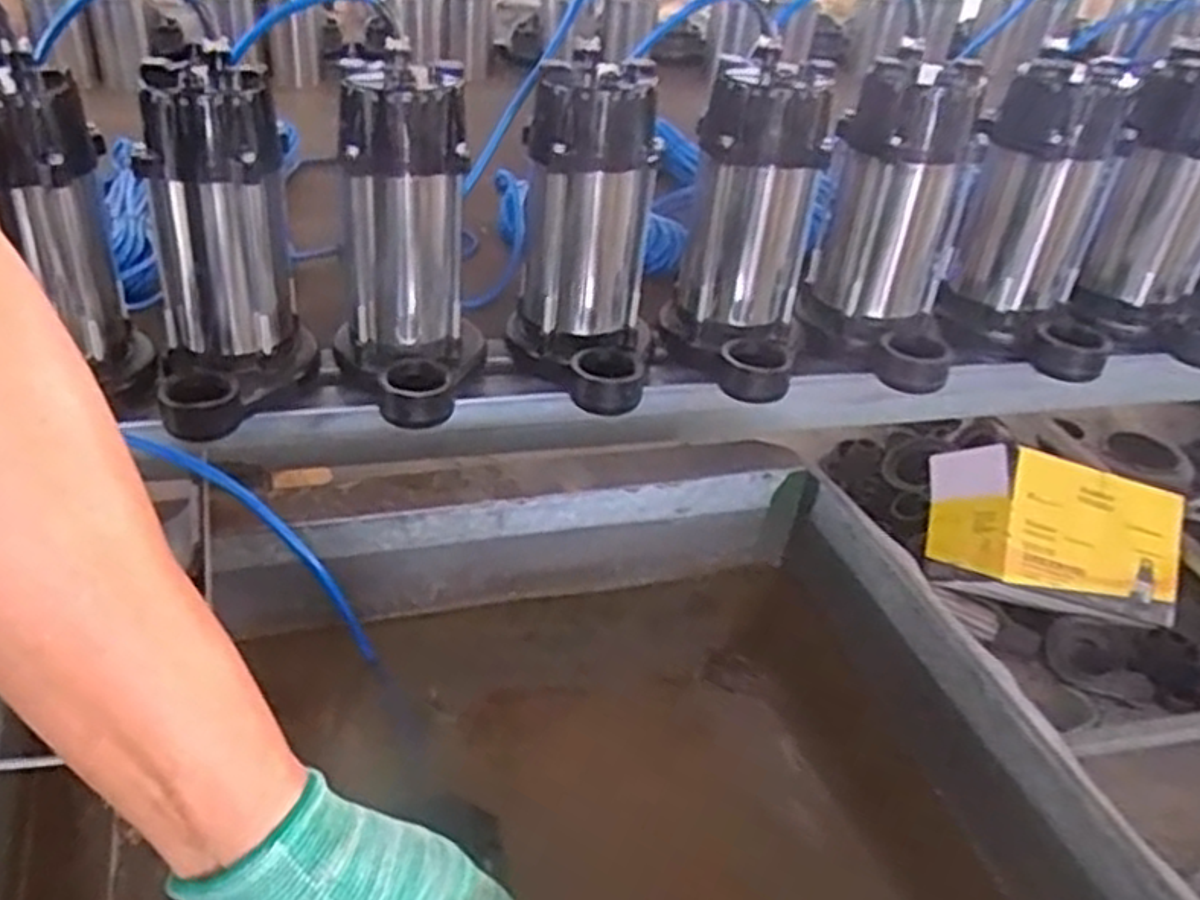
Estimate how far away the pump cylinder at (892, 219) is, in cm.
77.5
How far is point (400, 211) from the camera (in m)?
0.648
